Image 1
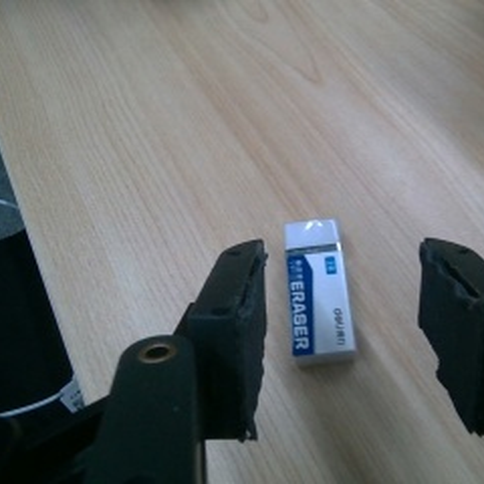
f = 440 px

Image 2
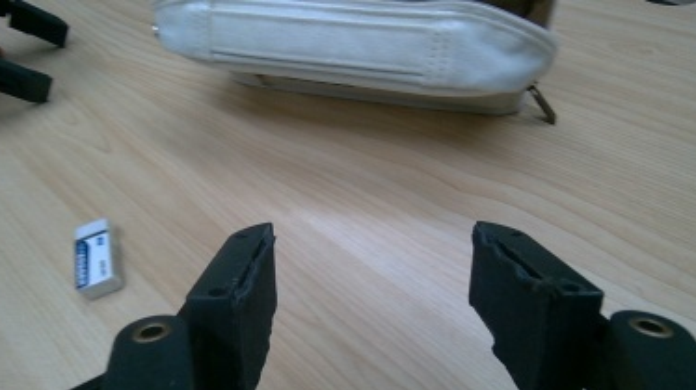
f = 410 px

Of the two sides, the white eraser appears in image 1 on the right.
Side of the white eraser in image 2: left.
